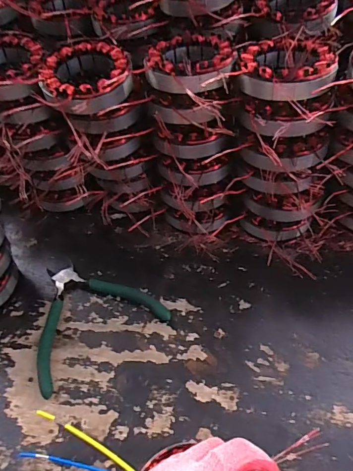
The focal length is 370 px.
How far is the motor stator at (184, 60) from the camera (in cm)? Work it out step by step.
Edge pixels: (144, 64), (234, 60)
Actual size ≈ 8.5 cm
Size in pixels = √((234 − 144)² + (64 − 60)²) = 90 px
Depth = focal length × actual size / size in pixels = 370 × 8.5 / 90 = 34.9 cm
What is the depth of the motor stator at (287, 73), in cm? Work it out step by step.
Edge pixels: (238, 66), (338, 66)
Actual size ≈ 9.1 cm
Size in pixels = 338 − 238 = 100 px
Depth = focal length × actual size / size in pixels = 370 × 9.1 / 100 = 33.7 cm
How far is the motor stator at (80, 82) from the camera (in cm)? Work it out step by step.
Edge pixels: (39, 77), (132, 77)
Actual size ≈ 9.1 cm
Size in pixels = 132 − 39 = 93 px
Depth = focal length × actual size / size in pixels = 370 × 9.1 / 93 = 36.2 cm
